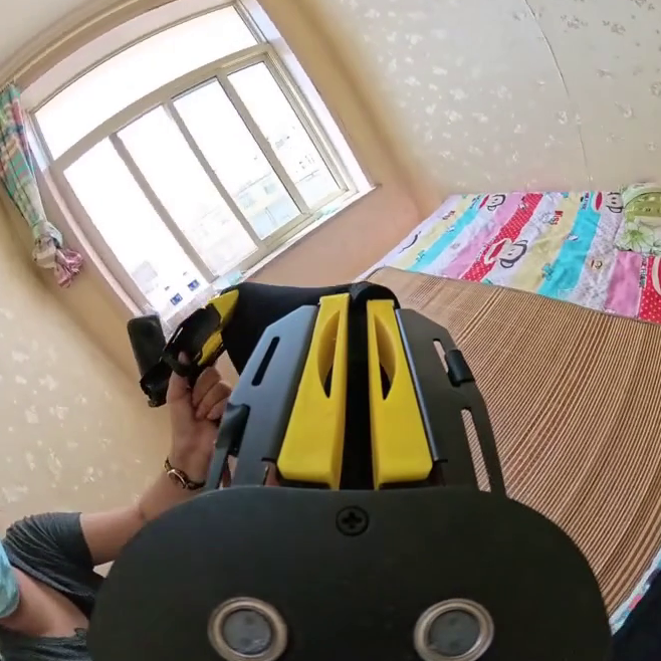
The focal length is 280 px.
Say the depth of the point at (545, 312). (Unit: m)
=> Somewhere near 0.691 metres.
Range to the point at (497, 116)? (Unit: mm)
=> Looks like 988 millimetres.
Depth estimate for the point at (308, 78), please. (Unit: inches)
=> I'd say 56.6 inches.
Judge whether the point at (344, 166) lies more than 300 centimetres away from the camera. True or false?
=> false
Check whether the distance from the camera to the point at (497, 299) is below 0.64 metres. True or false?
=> false
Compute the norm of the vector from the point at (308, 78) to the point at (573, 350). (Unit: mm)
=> I get 2127 millimetres.
